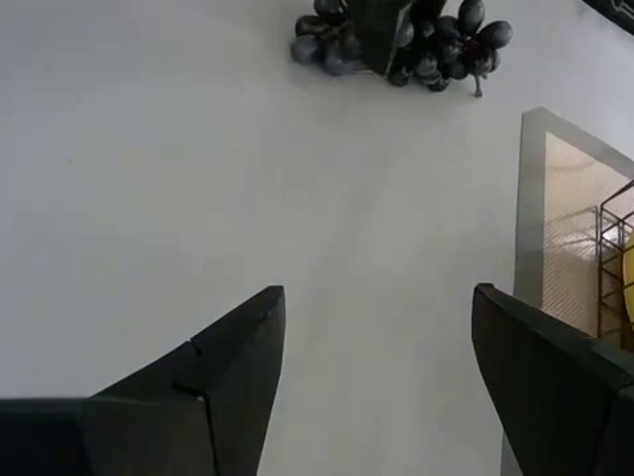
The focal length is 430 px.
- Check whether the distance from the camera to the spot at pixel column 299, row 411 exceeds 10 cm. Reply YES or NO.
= YES
